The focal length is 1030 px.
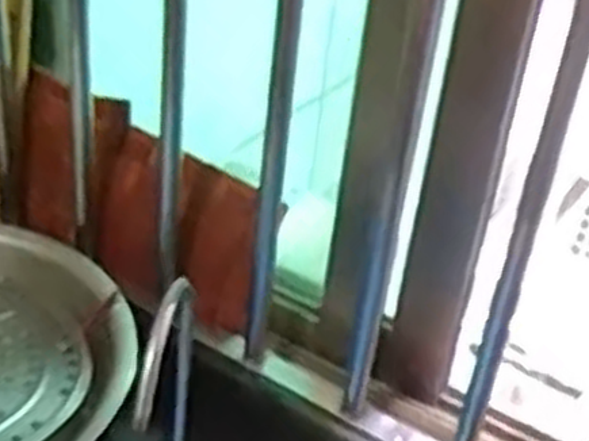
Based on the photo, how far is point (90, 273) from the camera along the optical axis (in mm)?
889

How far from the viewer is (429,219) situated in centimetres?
83.2

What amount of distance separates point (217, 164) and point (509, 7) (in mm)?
286

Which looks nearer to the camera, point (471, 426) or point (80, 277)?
point (471, 426)

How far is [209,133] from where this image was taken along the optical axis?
2.821 feet

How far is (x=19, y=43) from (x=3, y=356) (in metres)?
0.30

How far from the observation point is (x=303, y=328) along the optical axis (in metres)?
0.92

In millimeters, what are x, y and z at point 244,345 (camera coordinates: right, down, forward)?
(-43, 108, 880)

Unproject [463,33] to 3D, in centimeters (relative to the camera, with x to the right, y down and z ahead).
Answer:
(12.2, -13.5, 74.5)

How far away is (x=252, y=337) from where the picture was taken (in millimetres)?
868

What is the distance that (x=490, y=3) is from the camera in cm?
73.1

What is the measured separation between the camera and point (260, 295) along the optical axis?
33.41 inches

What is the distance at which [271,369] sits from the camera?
35.03 inches

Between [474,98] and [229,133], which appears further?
[229,133]

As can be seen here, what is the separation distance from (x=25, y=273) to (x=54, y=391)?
0.17 m

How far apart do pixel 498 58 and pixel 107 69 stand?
13.00 inches

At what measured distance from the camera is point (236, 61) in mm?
808

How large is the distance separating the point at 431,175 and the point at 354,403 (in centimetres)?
19.7

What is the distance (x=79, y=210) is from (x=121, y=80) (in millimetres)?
130

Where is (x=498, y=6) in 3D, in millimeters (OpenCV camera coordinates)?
(144, -151, 730)
